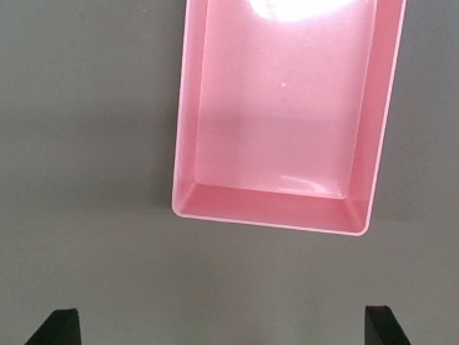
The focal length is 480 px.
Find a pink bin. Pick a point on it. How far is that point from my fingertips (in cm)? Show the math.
Where the fingertips would meet: pixel (222, 315), depth ≈ 16.4 cm
Pink bin: pixel (283, 208), depth ≈ 63.7 cm
Ahead = object depth - fingertip depth = 63.7 - 16.4 = 47.3 cm
Right of the fingertips ≈ 4.9 cm
Down from the fingertips ≈ 3.1 cm
Total distance = √(ahead² + right² + down²) = √(47.3² + 4.9² + 3.1²) = 47.7 cm
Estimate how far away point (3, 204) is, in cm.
70.1
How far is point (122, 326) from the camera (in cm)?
73.9
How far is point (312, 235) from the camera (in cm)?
69.5
